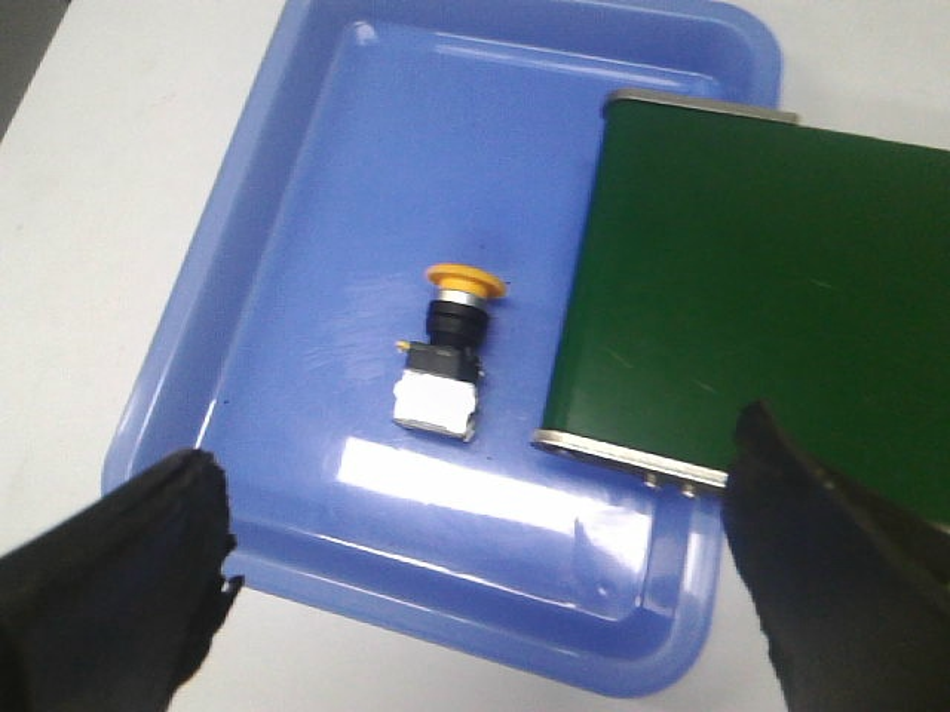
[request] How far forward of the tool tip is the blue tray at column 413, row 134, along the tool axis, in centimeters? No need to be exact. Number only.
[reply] 31
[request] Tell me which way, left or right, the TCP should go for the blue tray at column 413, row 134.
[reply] left
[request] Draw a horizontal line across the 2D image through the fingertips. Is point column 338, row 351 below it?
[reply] no
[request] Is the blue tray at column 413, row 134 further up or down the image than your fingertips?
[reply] up
